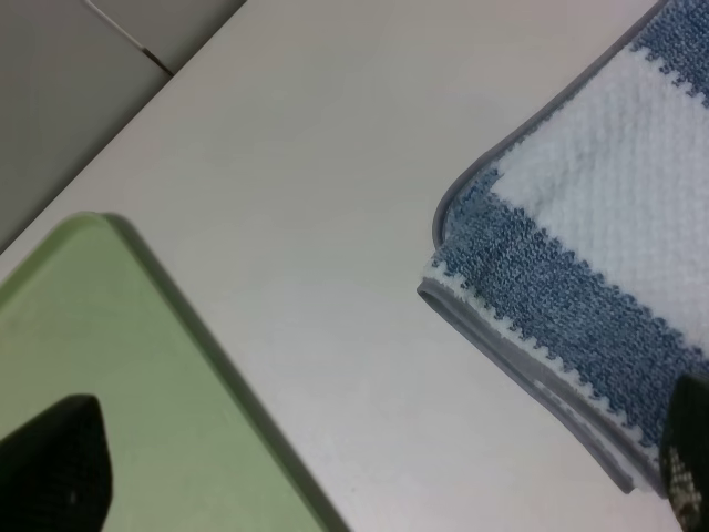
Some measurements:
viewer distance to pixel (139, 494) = 39.4 cm.
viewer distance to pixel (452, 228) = 35.4 cm.
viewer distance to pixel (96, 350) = 43.9 cm.
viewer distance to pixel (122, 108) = 50.1 cm.
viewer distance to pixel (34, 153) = 48.5 cm.
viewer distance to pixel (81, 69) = 46.4 cm.
